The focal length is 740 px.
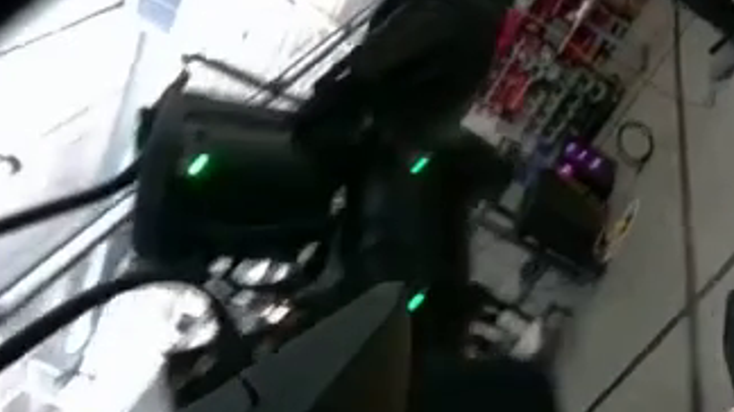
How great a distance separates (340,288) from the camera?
0.285m

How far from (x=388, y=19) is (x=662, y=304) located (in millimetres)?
3139

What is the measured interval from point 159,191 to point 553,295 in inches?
179.19

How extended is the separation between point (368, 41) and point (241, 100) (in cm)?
5.7

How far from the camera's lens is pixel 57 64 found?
12.146 feet

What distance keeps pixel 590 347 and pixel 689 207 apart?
2.914 ft

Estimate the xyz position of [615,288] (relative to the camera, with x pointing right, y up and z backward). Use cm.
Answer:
(132.8, -44.6, -378.8)

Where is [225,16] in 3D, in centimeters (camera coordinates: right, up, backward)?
(-75.7, 104.4, -421.5)

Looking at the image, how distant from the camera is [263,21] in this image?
437.3 centimetres

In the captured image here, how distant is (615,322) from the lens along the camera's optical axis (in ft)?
11.596

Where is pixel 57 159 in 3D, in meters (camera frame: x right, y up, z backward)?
(-1.508, 0.236, -3.974)

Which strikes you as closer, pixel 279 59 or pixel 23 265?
pixel 23 265

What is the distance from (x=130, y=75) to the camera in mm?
4081

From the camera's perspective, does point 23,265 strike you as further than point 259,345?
Yes

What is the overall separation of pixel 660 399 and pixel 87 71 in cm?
307.9

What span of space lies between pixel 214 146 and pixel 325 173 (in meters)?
0.042

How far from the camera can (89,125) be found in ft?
13.264

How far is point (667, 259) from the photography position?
331.8cm

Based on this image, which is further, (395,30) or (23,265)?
(23,265)

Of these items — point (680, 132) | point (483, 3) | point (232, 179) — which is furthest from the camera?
point (680, 132)

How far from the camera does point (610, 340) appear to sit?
11.397 feet

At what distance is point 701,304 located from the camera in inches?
108.78

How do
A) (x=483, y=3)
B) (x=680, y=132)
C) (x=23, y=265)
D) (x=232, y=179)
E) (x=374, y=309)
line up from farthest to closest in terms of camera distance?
(x=680, y=132) > (x=23, y=265) > (x=483, y=3) > (x=232, y=179) > (x=374, y=309)
